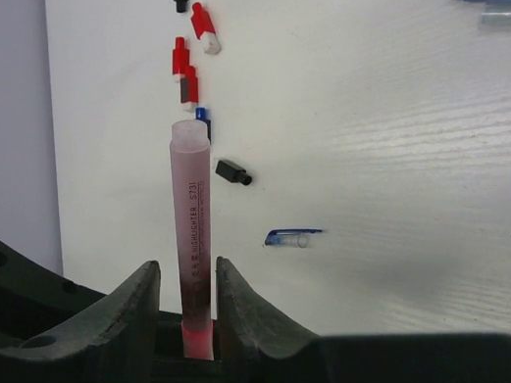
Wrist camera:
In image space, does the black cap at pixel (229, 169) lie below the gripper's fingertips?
no
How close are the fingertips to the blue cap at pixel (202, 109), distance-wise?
22.6 cm
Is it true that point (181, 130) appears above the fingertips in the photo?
yes
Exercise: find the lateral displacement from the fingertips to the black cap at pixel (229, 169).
2.9 cm to the right
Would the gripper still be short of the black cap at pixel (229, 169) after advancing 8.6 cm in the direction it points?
yes
